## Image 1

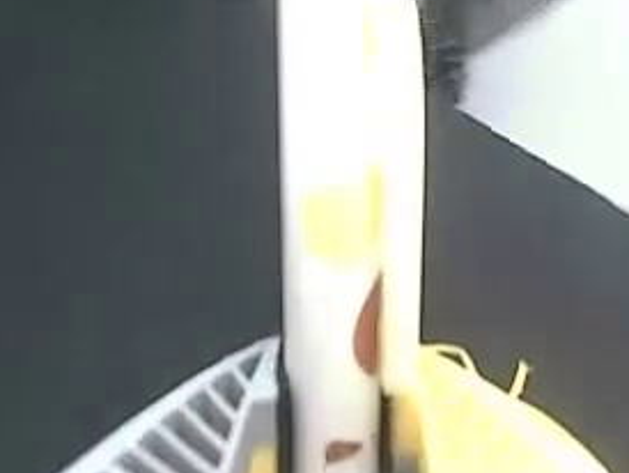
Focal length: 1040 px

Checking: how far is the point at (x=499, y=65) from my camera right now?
109.0 cm.

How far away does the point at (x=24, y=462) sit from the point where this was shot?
36.6 cm.

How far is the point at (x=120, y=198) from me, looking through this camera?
42.3 cm.

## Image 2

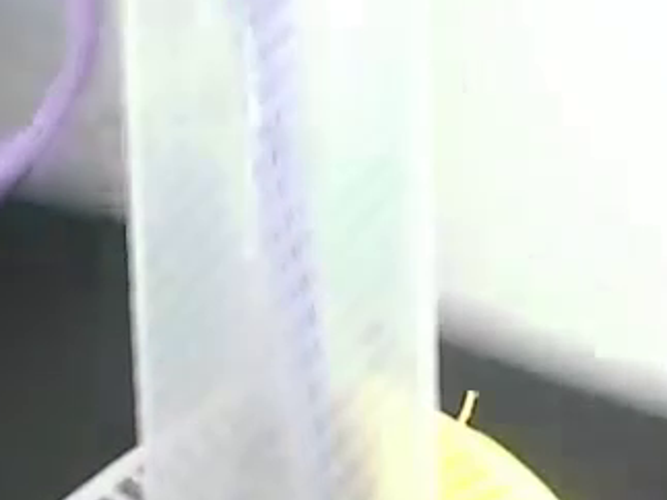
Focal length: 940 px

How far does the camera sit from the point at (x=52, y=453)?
40.2 cm.

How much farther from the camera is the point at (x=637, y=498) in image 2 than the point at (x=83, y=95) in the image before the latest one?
15.4 cm.

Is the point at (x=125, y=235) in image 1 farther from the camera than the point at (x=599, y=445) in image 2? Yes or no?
No.

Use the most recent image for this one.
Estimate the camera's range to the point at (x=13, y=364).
42.0 cm.

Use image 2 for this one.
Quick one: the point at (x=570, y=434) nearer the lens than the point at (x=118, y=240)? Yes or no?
No.

